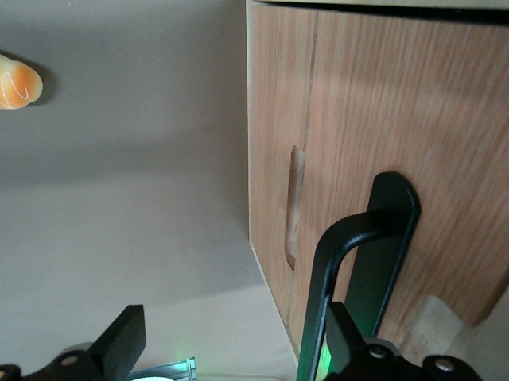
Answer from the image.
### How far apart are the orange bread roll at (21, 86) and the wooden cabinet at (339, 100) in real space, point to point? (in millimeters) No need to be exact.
Around 279 mm, point to point.

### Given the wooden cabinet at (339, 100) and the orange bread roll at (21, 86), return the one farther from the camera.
The orange bread roll, it's more distant.

